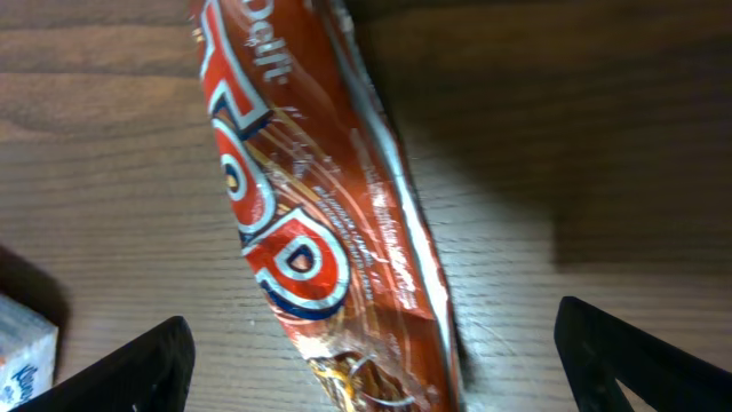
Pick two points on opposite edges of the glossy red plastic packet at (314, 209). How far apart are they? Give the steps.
Physical size ≈ 4.9 cm
Opposite edges: (240, 235), (406, 179)
Apparent size = √((406 − 240)² + (235 − 179)²) = 175 px
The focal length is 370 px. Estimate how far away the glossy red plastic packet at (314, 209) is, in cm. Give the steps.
Distance from the camera = focal length × physical size ÷ apparent size = 370 × 4.9 ÷ 175 = 10.4 cm
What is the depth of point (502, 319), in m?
0.119
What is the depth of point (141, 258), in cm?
14.2
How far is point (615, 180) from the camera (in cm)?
10.0
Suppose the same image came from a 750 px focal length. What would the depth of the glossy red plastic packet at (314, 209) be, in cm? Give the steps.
Distance from the camera = focal length × physical size ÷ apparent size = 750 × 4.9 ÷ 175 = 21.0 cm
